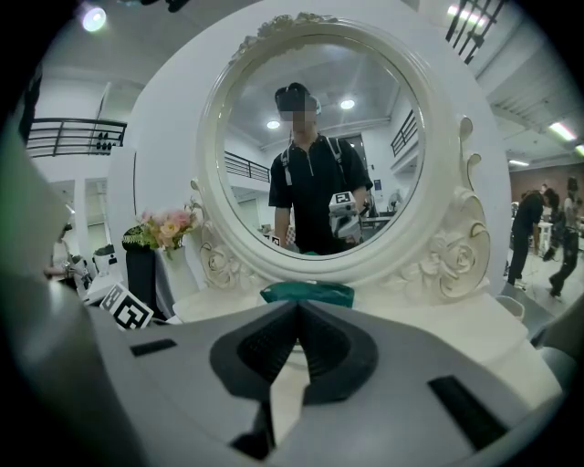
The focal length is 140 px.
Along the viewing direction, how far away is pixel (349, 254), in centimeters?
The estimated depth of pixel (349, 254) from the camera is 23.9 centimeters.
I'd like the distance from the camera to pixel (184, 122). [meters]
From the viewpoint of this photo, pixel (184, 122) is 0.308 meters away.
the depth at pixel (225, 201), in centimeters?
The z-distance from the camera to pixel (225, 201) is 31.0 centimeters.
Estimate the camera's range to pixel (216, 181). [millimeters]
Looking through the camera, pixel (216, 181) is about 307 millimeters away.
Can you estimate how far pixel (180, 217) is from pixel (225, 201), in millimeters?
The actual distance between pixel (225, 201) and pixel (180, 217) is close to 126 millimeters.
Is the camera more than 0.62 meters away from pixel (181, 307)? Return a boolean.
false
